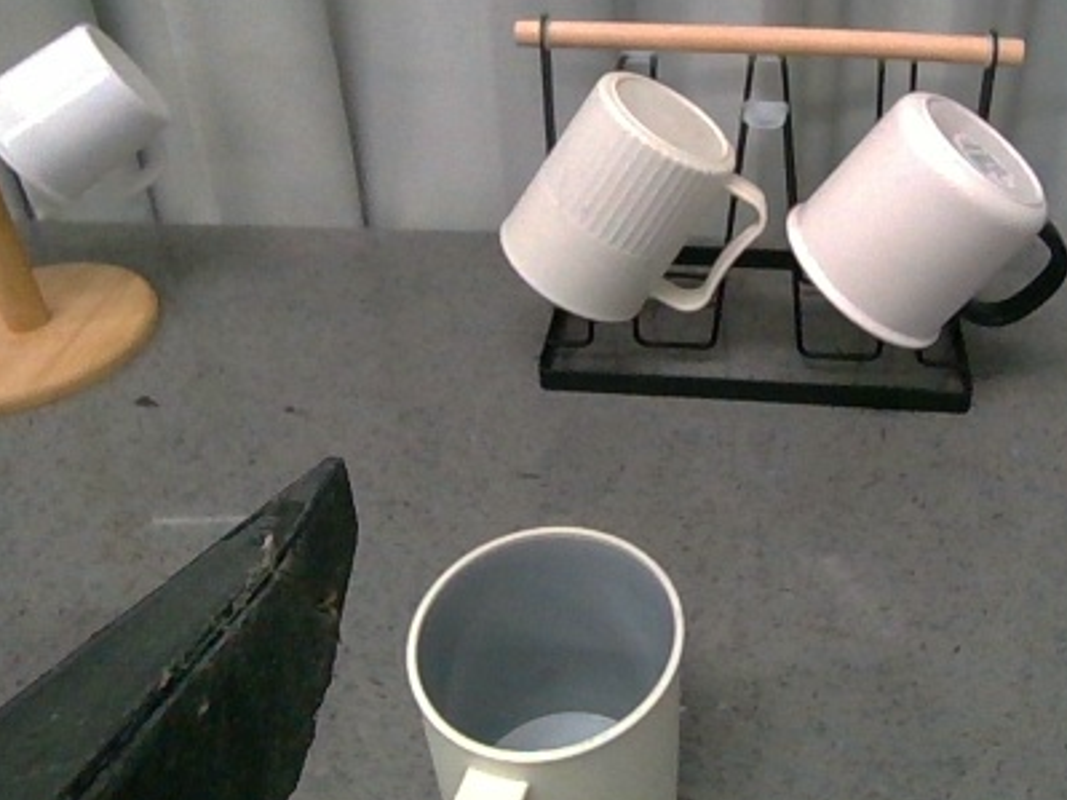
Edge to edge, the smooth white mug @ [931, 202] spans 10.7 cm.
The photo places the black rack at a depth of 58.5 cm.
